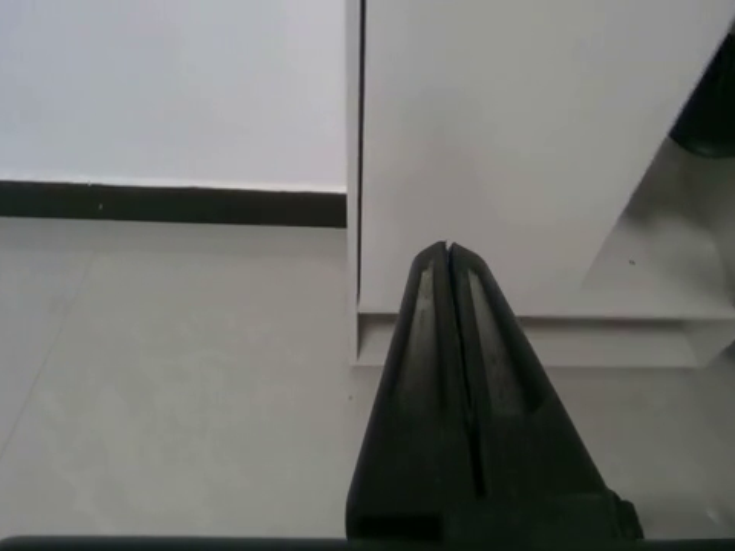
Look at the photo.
Find the depth of the spot at pixel (23,156). Round it. Tell me briefly.
=> It's 60 cm away.
Checking: how far is the spot at pixel (642,215) from my camera right now? Round it. Tell me briefly.
=> Somewhere near 54 cm.
Let me know the depth of the spot at pixel (271,392). Round it. Tell me briefly.
=> It's about 53 cm away.
What's the depth to the spot at pixel (196,435)? Round it. Tell me briefly.
=> About 50 cm from the camera.
